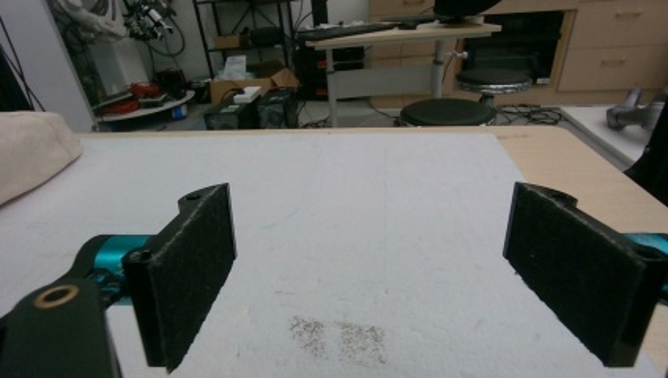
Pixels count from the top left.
what is distance of the hat near (30, 161) to the camera
Report lengths in centimetres. 36.5 cm
Point (312, 199) — depth, in centimetres? 31.0 cm
Which sits in front relative to the camera, point (563, 49) or point (32, 172)? point (32, 172)
